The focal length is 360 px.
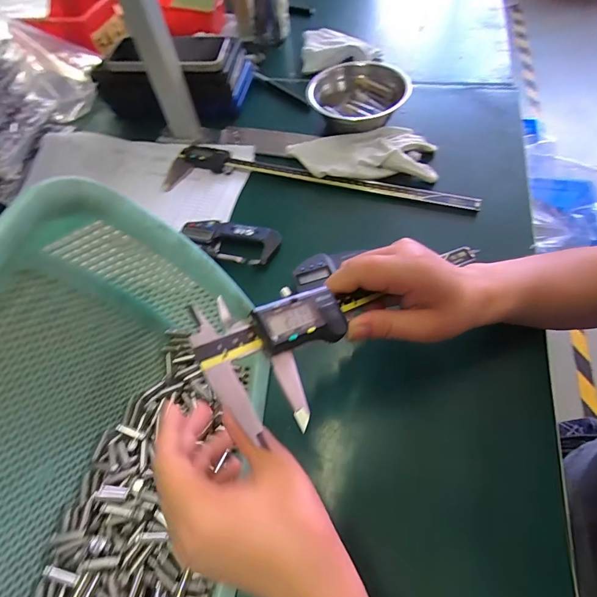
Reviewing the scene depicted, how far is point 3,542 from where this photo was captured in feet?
0.681

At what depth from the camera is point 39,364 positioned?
0.226 m

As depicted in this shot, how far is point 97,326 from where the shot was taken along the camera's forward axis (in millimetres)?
258

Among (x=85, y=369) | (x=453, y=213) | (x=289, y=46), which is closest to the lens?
(x=85, y=369)

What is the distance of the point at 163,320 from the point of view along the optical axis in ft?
1.014

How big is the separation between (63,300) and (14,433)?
8.4 centimetres

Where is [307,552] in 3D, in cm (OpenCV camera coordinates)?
(0.4, 12.4, 17.8)

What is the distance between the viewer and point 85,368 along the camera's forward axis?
0.819 feet

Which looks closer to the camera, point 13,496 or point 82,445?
point 13,496

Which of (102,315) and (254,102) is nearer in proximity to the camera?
(102,315)

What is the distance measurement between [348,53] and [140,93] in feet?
1.026

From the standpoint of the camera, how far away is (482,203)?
39.8 centimetres

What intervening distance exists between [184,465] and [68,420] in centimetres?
10.4

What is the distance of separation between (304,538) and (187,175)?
0.431m

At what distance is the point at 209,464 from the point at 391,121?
45.0 centimetres

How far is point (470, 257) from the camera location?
0.347m

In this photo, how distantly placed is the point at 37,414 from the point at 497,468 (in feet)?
1.222

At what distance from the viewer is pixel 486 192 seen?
0.398 m

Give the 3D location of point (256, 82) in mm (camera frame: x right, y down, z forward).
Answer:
(-63, -326, 549)

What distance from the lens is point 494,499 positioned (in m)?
0.327

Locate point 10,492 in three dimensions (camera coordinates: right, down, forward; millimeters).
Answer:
(-169, 114, 213)

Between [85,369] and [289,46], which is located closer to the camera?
[85,369]

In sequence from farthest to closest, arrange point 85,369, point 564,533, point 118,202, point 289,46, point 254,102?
point 289,46 > point 254,102 > point 564,533 > point 85,369 > point 118,202
